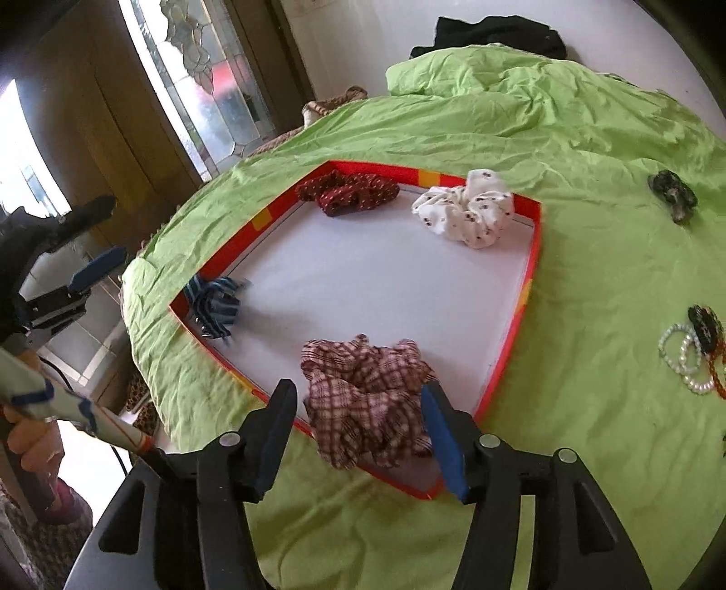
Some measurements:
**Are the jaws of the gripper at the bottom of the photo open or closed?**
Open

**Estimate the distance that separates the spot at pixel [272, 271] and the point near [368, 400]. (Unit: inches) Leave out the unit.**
6.7

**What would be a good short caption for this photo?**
A gripper reaches toward a scrunchie in a shallow tray on a bed.

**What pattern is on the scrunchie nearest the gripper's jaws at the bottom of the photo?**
A plaid check

